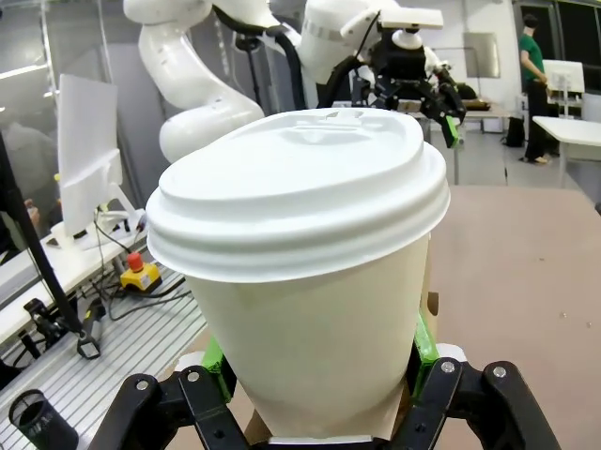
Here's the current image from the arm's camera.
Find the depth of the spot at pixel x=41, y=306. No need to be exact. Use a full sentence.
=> From the viewpoint of this photo, the spot at pixel x=41, y=306 is 24in away.
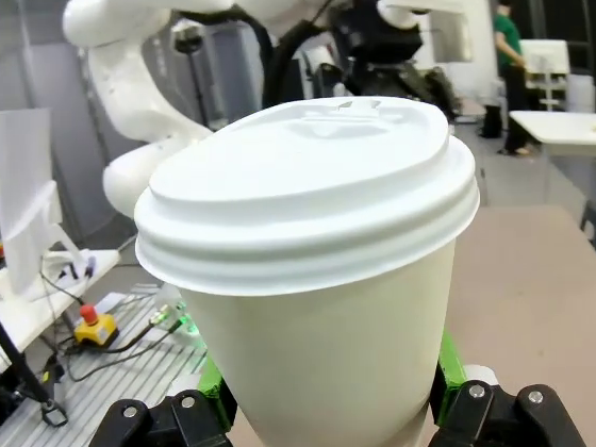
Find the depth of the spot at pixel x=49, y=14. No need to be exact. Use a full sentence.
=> From the viewpoint of this photo, the spot at pixel x=49, y=14 is 114in away.
